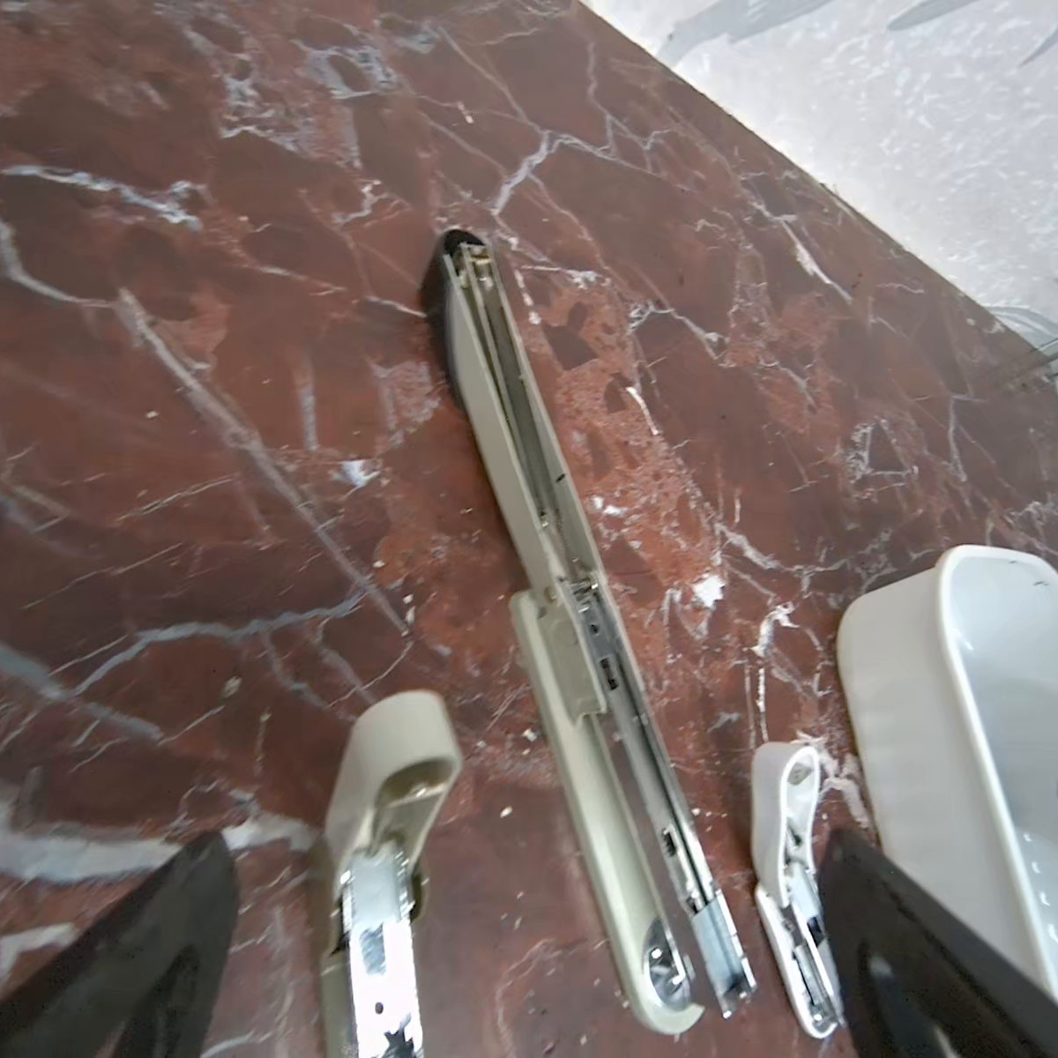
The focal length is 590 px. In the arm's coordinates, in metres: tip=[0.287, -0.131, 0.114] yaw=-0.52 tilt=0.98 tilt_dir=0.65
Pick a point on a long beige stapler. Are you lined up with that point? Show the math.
Long beige stapler: at (597, 688)
Going straight down, the gripper lands at: (373, 842)
Gap right in the image ≈ 0.074 m
Gap up in the image ≈ 0.041 m
Image right, in the arm's axes = (cos(yaw), sin(yaw)) = (cos(-0.52), sin(-0.52)) = (0.868, -0.497)
Image up, in the arm's axes = (-sin(yaw), cos(yaw)) = (0.497, 0.868)
Move = gap right × image right + gap up × image up = 0.074 × (0.868, -0.497) + 0.041 × (0.497, 0.868) = (0.085, -0.001) m
Target = tip + move = (0.287, -0.131) + (0.085, -0.001) = (0.372, -0.132) m
Length of the move = √(0.085² + (-0.001)²) = 0.085 m
Lined up (within 0.02 m)? 0.085 ≥ 0.02, so no
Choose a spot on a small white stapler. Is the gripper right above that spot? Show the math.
Small white stapler: at (794, 871)
Going straight down, the gripper lands at: (373, 842)
Gap right in the image ≈ 0.180 m
Gap up in the image ≈ -0.018 m
Image right, in the arm's axes = (cos(yaw), sin(yaw)) = (cos(-0.52), sin(-0.52)) = (0.868, -0.497)
Image up, in the arm's axes = (-sin(yaw), cos(yaw)) = (0.497, 0.868)
Move = gap right × image right + gap up × image up = 0.180 × (0.868, -0.497) + (-0.018) × (0.497, 0.868) = (0.147, -0.105) m
Target = tip + move = (0.287, -0.131) + (0.147, -0.105) = (0.434, -0.236) m
Length of the move = √(0.147² + (-0.105)²) = 0.181 m
Lined up (within 0.02 m)? 0.181 ≥ 0.02, so no
